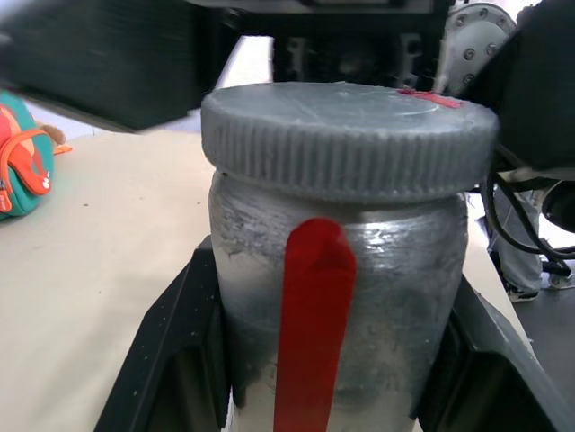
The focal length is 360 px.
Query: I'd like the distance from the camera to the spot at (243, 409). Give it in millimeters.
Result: The spot at (243, 409) sits about 69 millimeters away.
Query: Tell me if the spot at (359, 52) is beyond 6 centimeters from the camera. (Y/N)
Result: Y
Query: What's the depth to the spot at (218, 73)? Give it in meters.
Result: I'd estimate 0.093 meters.
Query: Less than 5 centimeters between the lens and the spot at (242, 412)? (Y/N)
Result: N
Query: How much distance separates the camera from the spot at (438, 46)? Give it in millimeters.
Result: That's 99 millimeters.
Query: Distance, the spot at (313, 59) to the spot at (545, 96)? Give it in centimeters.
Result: Just about 6.1 centimeters.
